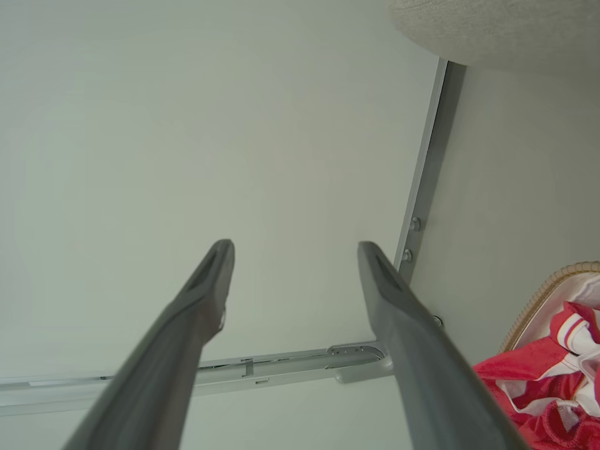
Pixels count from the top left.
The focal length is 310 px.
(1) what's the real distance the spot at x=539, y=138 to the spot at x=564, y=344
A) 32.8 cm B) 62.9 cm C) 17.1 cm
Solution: A) 32.8 cm
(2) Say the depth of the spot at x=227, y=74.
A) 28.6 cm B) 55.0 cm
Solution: B) 55.0 cm
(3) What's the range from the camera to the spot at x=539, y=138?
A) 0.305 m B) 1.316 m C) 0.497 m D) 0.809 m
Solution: C) 0.497 m
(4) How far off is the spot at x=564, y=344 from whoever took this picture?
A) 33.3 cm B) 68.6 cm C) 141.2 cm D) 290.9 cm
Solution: A) 33.3 cm
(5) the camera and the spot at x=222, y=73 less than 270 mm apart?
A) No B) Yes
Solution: A) No
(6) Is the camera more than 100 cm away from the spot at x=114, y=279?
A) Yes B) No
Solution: B) No
